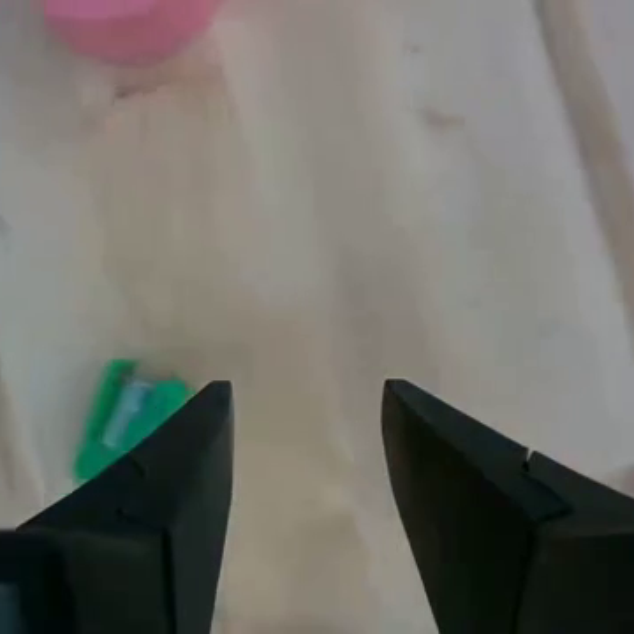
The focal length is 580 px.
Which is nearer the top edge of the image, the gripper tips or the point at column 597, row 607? the gripper tips
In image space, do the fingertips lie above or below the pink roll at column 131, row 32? below
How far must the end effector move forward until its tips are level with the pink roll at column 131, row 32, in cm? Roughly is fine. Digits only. 8
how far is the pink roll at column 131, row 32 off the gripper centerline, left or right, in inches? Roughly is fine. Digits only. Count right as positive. -2
